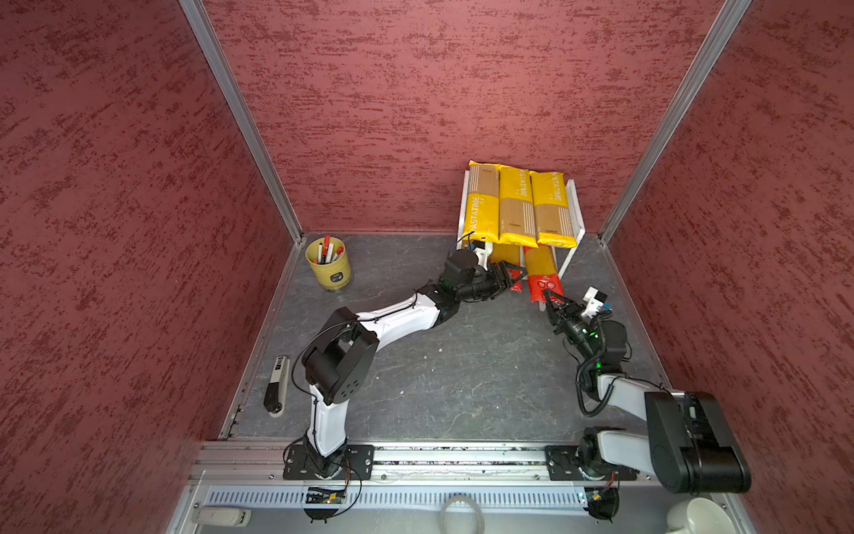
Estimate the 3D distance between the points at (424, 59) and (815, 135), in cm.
79.0
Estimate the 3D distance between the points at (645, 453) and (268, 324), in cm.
102.8
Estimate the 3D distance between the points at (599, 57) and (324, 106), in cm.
72.4
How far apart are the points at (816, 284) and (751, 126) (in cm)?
35.7
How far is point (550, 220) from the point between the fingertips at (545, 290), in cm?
18.3
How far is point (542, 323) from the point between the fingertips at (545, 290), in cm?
20.0
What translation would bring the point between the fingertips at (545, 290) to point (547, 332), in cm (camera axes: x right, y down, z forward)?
5.3, 13.9, 13.8
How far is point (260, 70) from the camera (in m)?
0.82
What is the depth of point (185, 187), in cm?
71.3
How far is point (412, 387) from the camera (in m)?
0.87
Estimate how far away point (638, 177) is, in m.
1.05
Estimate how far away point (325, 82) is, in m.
0.84
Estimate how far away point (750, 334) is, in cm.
69.2
